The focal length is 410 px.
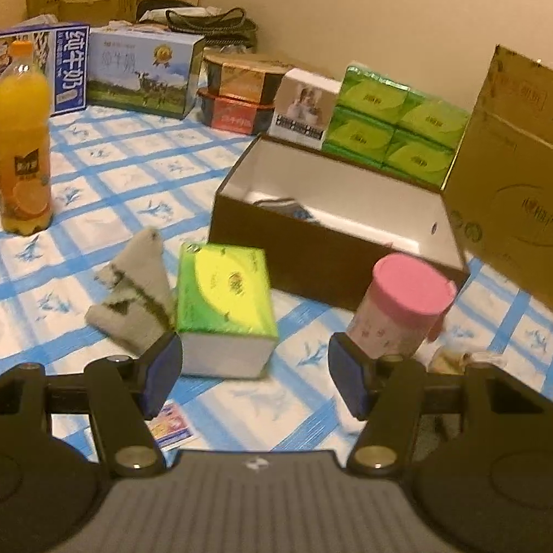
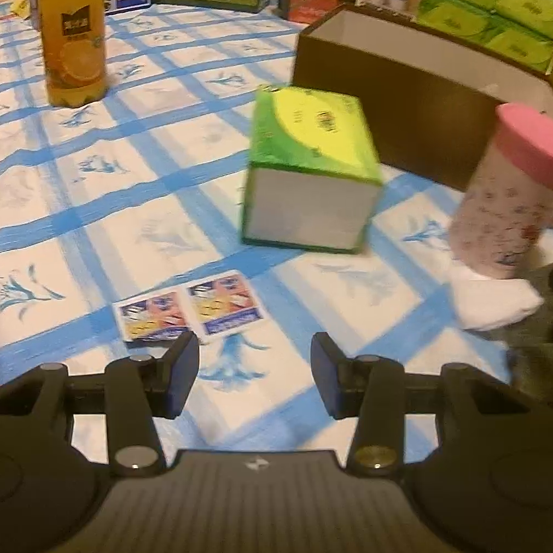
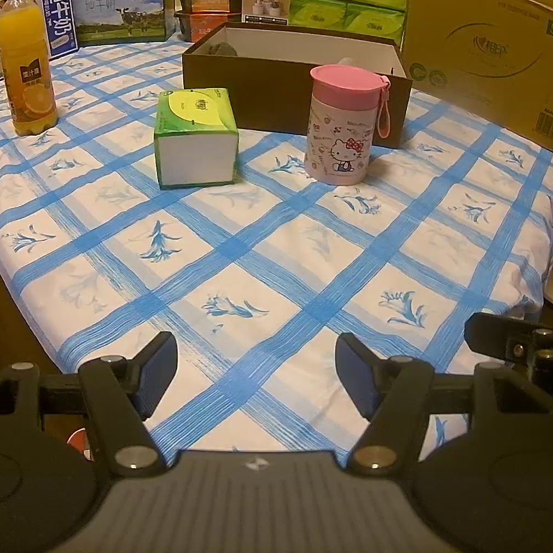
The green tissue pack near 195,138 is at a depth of 46 centimetres.
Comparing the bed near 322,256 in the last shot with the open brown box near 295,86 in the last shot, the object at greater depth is the open brown box.
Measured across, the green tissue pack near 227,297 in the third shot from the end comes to 10 centimetres.
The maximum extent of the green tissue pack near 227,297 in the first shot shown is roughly 15 centimetres.
